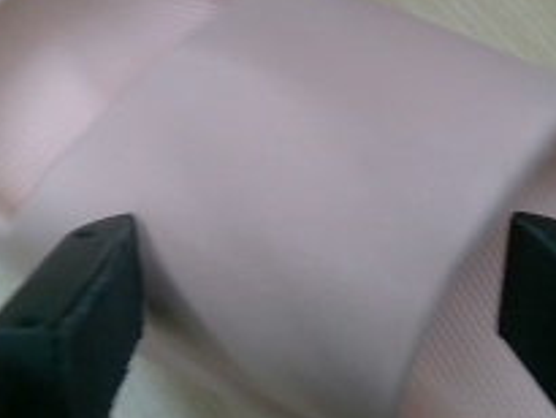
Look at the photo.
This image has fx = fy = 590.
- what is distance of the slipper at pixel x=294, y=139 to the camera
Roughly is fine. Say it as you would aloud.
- Five inches
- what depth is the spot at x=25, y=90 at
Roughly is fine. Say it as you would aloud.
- Seven inches
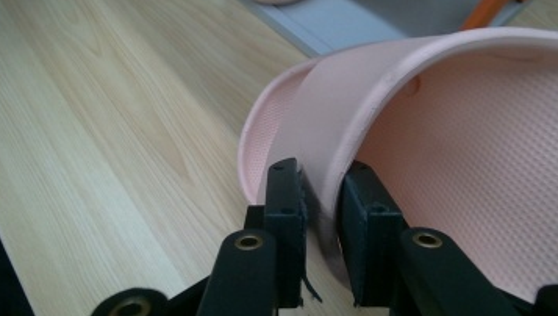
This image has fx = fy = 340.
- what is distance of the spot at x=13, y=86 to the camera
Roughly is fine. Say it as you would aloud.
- Eleven inches
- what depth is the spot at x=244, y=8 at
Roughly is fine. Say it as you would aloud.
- Twelve inches
